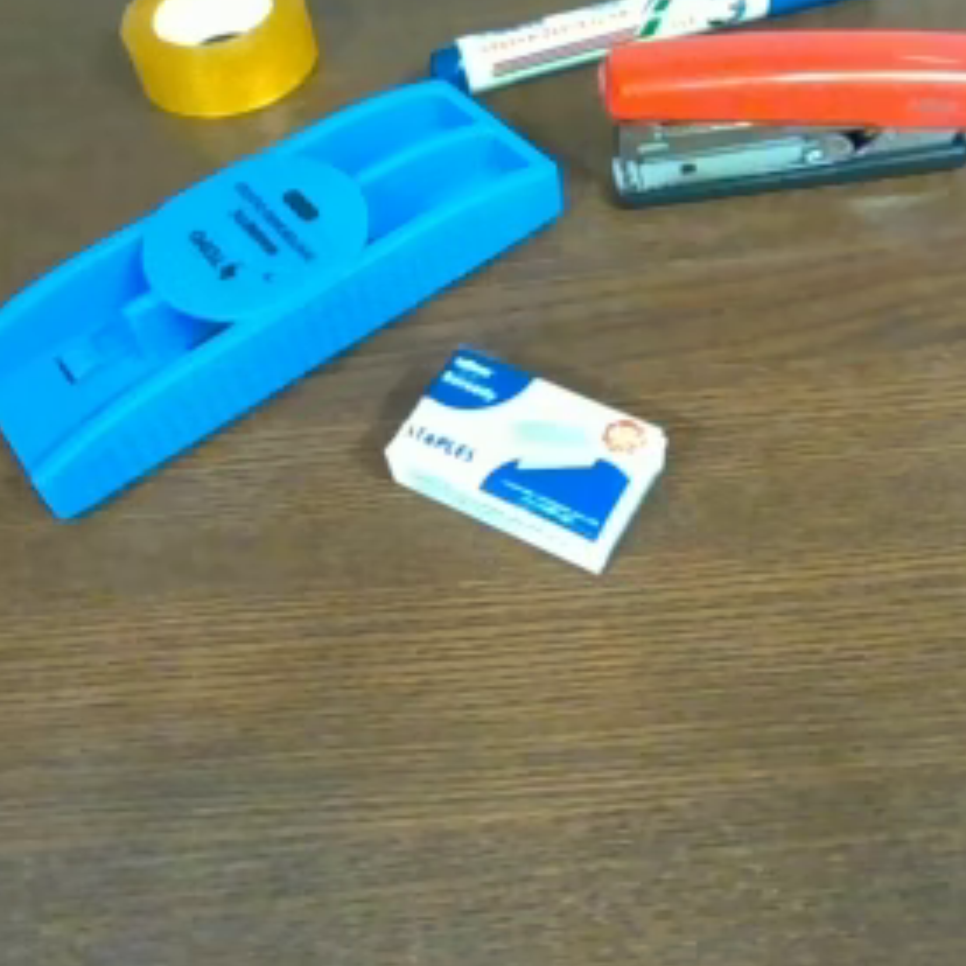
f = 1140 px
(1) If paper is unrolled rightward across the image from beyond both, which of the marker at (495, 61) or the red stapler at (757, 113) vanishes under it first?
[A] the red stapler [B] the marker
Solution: [B] the marker
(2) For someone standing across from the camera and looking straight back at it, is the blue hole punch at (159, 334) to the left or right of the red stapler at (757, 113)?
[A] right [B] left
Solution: [A] right
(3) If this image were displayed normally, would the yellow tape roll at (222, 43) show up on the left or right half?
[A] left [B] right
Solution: [A] left
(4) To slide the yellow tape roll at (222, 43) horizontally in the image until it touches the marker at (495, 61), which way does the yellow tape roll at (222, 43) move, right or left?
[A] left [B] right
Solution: [B] right
